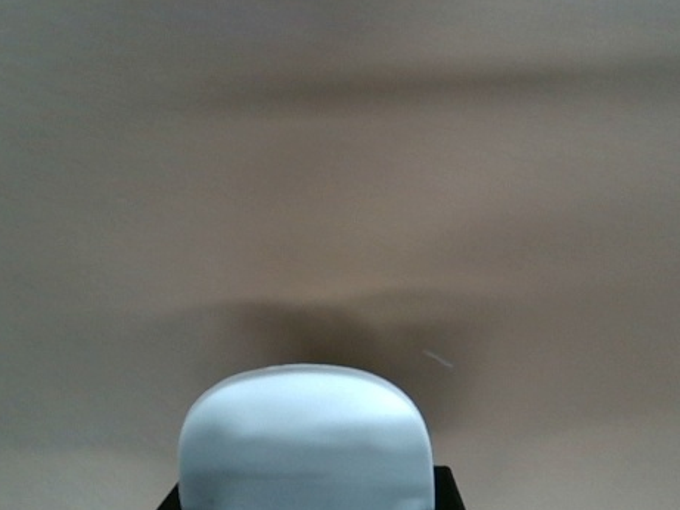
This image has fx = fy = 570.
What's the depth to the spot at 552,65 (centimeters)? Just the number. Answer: 12.2
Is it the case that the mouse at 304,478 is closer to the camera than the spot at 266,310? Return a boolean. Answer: true
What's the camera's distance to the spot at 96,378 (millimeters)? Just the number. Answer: 165
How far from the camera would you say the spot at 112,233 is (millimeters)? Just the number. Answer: 141
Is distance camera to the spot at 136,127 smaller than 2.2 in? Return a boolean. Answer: false
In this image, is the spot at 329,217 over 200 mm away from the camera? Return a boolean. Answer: false
